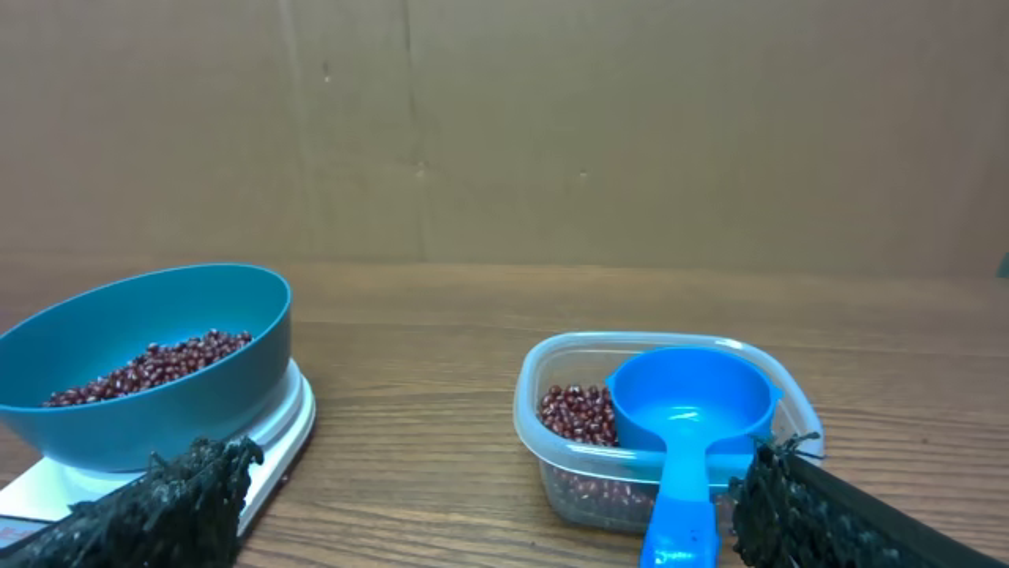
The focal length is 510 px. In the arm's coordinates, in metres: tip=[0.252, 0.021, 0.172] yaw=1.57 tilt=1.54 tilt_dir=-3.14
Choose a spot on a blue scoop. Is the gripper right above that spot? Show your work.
Blue scoop: at (696, 396)
Spot straight below the gripper: below the picture
Gap right in the picture ≈ 0.120 m
Gap up in the picture ≈ 0.190 m
Picture right, in the arm's axes = (cos(yaw), sin(yaw)) = (cos(1.57), sin(1.57)) = (0.001, 1.000)
Picture up, in the arm's axes = (-sin(yaw), cos(yaw)) = (-1.000, 0.001)
Move = gap right × picture right + gap up × picture up = 0.120 × (0.001, 1.000) + 0.190 × (-1.000, 0.001) = (-0.190, 0.120) m
Goal = tip + move = (0.252, 0.021) + (-0.190, 0.120) = (0.062, 0.141) m
Distance to move = √((-0.190)² + 0.120²) = 0.225 m
Lined up (within 0.02 m)? 0.225 ≥ 0.02, so no
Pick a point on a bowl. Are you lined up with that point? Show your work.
Bowl: at (163, 306)
Spot straight below the gripper: below the picture
Gap right in the picture ≈ -0.259 m
Gap up in the picture ≈ 0.263 m
Picture right, in the arm's axes = (cos(yaw), sin(yaw)) = (cos(1.57), sin(1.57)) = (0.001, 1.000)
Picture up, in the arm's axes = (-sin(yaw), cos(yaw)) = (-1.000, 0.001)
Move = gap right × picture right + gap up × picture up = -0.259 × (0.001, 1.000) + 0.263 × (-1.000, 0.001) = (-0.263, -0.259) m
Goal = tip + move = (0.252, 0.021) + (-0.263, -0.259) = (-0.011, -0.238) m
Distance to move = √((-0.263)² + (-0.259)²) = 0.369 m
Lined up (within 0.02 m)? 0.369 ≥ 0.02, so no
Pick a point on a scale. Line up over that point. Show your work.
Scale: at (54, 486)
Spot straight below the gripper: below the picture
Gap right in the picture ≈ -0.269 m
Gap up in the picture ≈ 0.144 m
Picture right, in the arm's axes = (cos(yaw), sin(yaw)) = (cos(1.57), sin(1.57)) = (0.001, 1.000)
Picture up, in the arm's axes = (-sin(yaw), cos(yaw)) = (-1.000, 0.001)
Move = gap right × picture right + gap up × picture up = -0.269 × (0.001, 1.000) + 0.144 × (-1.000, 0.001) = (-0.144, -0.269) m
Goal = tip + move = (0.252, 0.021) + (-0.144, -0.269) = (0.108, -0.248) m
Distance to move = √((-0.144)² + (-0.269)²) = 0.305 m
Lined up before the move (within 0.02 m)? 0.305 ≥ 0.02, so no
